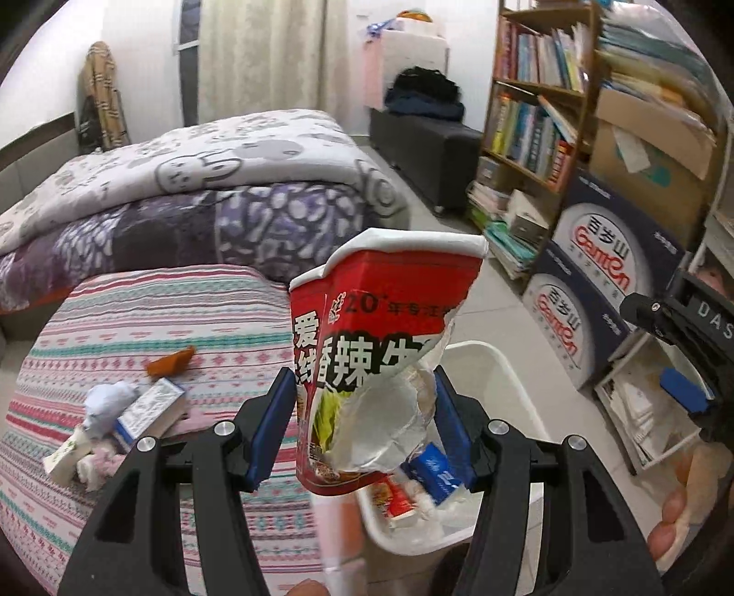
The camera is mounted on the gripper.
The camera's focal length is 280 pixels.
Prompt: what's the real distance the spot at pixel <219, 131> to the spot at pixel <504, 344>
Tell me briefly.
Response: I'd say 132.6 centimetres.

Prompt: What's the range from the camera to the spot at pixel <440, 149>? Tell me briefly.
Response: It's about 98.2 centimetres away.

Prompt: the depth at the spot at pixel <292, 378>? Tell me briefly.
Response: It's 11.0 centimetres away.

Prompt: Measure how far the spot at pixel <485, 193> and the spot at pixel <292, 378> are from each other. Tell me briefly.
Response: Best guess: 110.7 centimetres.

Prompt: Depth of the spot at pixel <485, 193> from the viewer? Tell me briefly.
Response: Roughly 97.5 centimetres from the viewpoint.

Prompt: what is distance between the spot at pixel <488, 405> and the spot at pixel <342, 391>
Tell me briefly.
Response: Looks like 35.7 centimetres.

Prompt: Say whether the spot at pixel <488, 405> is located less than 80 centimetres from the camera that shot this.
Response: yes

Prompt: Of the spot at pixel <504, 344> and the spot at pixel <219, 131>, is the latter farther from the camera?
Response: yes

